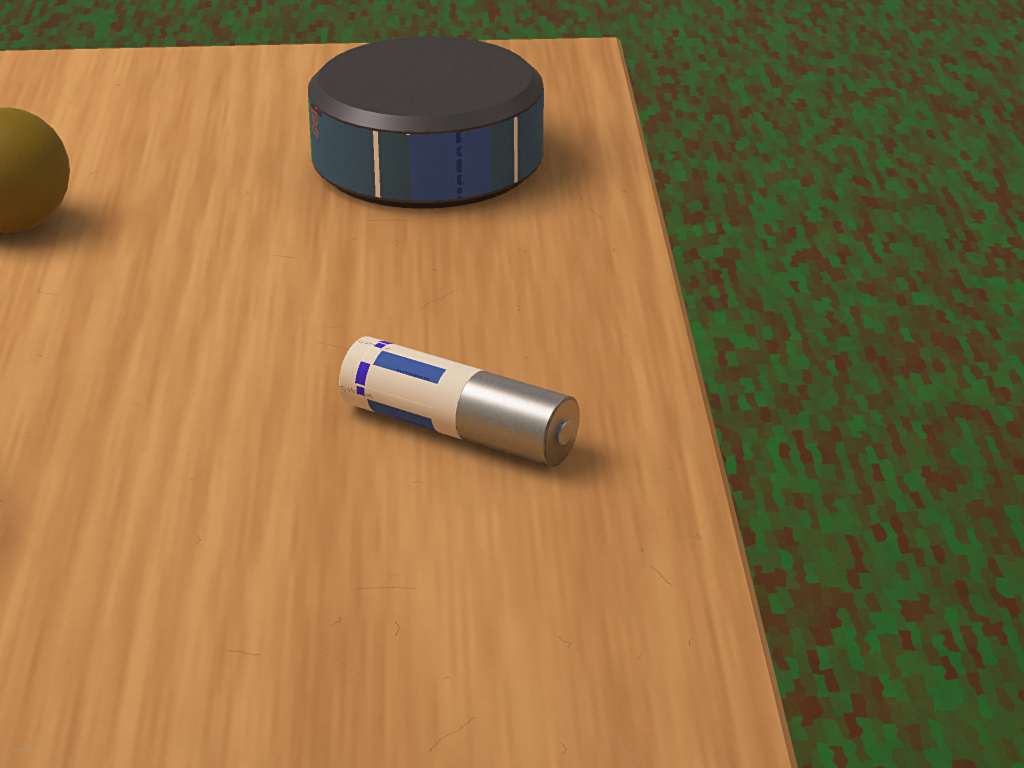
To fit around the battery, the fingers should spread 2.0 cm.
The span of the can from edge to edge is 8.3 cm.
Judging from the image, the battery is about 7.3 cm long.
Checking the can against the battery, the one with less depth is the battery.
